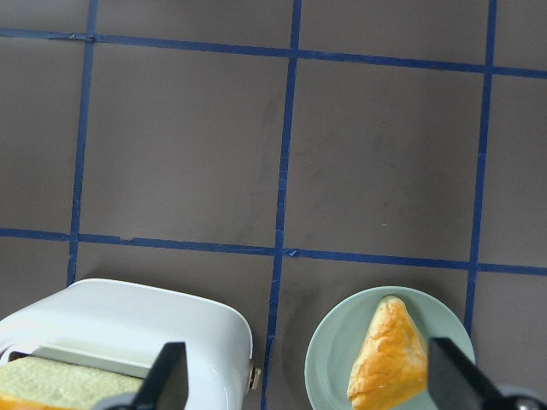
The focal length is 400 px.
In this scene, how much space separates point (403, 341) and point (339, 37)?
0.360 m

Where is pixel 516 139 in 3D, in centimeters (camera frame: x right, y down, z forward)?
(29.0, -7.7, 48.0)

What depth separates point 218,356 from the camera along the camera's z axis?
33.6 centimetres

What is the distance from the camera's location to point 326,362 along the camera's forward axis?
47.4 cm

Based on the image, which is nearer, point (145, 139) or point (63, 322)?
point (63, 322)

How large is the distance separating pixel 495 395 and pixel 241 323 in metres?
0.364

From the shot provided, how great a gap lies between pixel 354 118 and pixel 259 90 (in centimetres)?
11.9

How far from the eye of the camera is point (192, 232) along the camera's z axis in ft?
1.560

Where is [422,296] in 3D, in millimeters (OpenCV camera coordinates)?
(167, 109, 458)

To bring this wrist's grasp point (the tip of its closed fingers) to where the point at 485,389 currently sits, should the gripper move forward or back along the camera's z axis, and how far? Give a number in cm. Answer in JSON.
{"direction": "back", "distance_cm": 4.9}

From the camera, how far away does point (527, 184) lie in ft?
1.577

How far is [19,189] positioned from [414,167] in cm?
47.7

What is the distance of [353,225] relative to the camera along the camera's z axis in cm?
47.8

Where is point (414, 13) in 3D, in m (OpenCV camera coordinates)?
(0.165, -0.229, 0.475)

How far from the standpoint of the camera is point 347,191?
1.567 feet

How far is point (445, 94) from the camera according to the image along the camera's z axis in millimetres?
477

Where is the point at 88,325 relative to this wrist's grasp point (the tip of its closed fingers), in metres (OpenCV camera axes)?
(-0.169, 0.042, 0.169)

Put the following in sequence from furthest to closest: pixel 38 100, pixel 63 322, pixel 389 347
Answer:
pixel 38 100
pixel 389 347
pixel 63 322

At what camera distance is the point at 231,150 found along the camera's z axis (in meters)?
0.475

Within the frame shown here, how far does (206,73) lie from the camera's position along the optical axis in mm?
472

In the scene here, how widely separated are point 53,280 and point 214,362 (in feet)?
0.868

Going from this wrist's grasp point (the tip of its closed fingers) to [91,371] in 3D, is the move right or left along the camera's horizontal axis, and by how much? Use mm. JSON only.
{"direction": "left", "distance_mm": 159}

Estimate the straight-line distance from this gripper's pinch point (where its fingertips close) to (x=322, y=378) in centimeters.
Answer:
35.0

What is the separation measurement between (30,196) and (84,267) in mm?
107

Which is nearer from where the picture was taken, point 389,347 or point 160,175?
point 389,347

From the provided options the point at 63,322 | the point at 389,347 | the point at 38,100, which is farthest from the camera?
the point at 38,100

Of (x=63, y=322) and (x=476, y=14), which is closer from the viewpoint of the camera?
(x=63, y=322)
